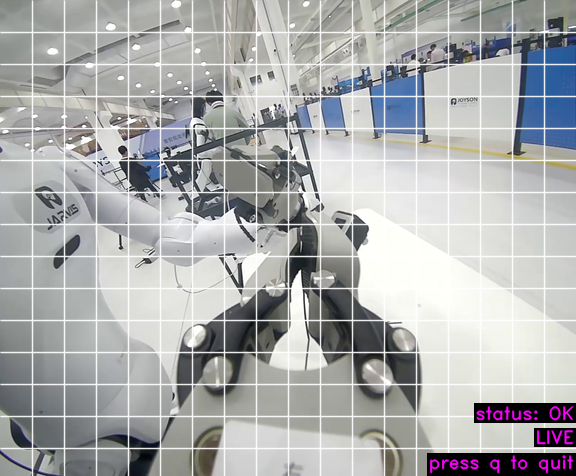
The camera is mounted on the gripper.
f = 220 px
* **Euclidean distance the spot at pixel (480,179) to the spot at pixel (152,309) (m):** 3.58
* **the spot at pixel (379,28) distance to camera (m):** 4.99
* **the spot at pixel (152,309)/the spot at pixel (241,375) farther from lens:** spot at pixel (152,309)
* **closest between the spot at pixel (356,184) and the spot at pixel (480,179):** spot at pixel (480,179)
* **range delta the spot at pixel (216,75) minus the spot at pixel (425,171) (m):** 3.21
